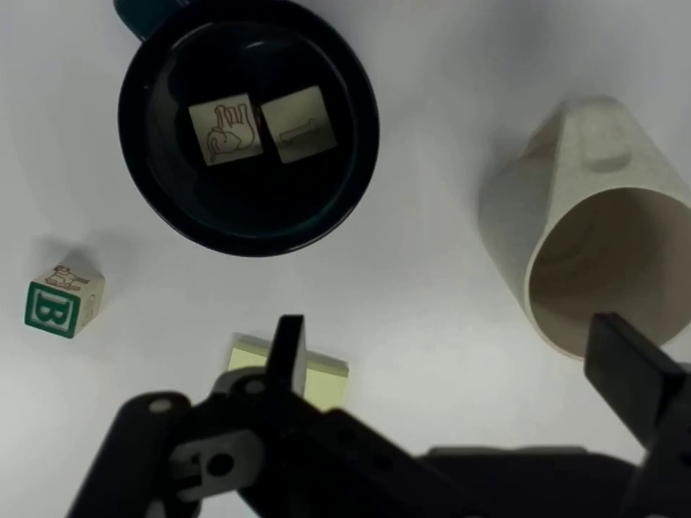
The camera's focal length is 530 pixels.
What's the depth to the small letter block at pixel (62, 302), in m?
0.310 metres
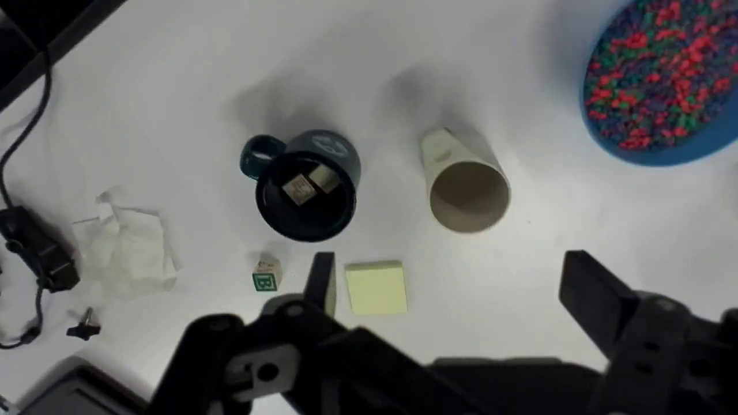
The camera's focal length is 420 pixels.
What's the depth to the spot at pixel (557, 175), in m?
0.499 metres
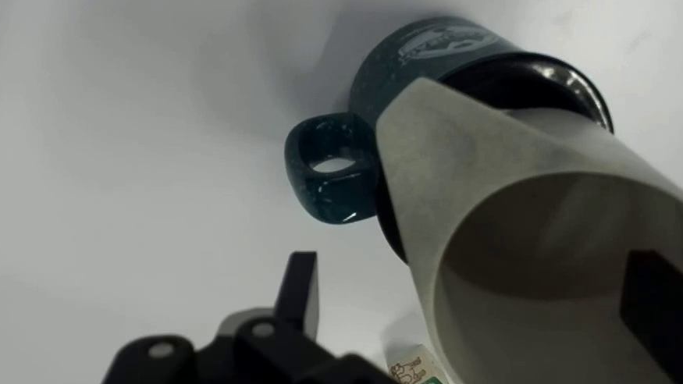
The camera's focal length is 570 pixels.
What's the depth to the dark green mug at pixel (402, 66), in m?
0.249 metres
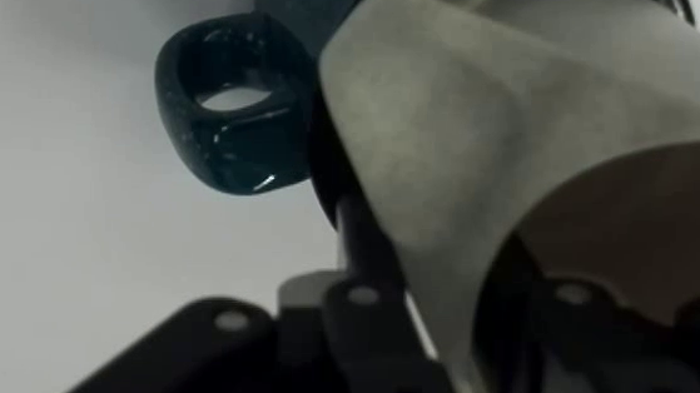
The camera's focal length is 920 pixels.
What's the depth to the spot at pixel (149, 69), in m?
0.297 metres
